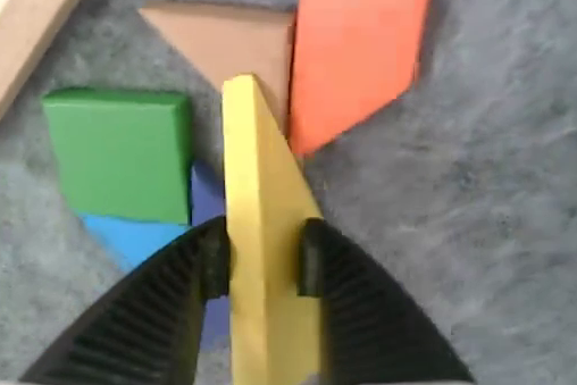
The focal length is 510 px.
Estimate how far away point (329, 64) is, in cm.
12.1
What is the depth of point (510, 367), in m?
0.165
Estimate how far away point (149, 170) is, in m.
0.142
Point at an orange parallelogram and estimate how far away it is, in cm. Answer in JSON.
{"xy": [366, 7], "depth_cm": 11.3}
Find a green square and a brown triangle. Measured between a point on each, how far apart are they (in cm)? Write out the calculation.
Green square: pixel (123, 155), depth ≈ 14.0 cm
Brown triangle: pixel (236, 40), depth ≈ 12.1 cm
Gap across the image ≈ 4.2 cm
Depth gap = 14.0 − 12.1 = 1.9 cm
Distance = √(gap across the image² + depth gap²) = √(4.2² + 1.9²) = 4.6 cm
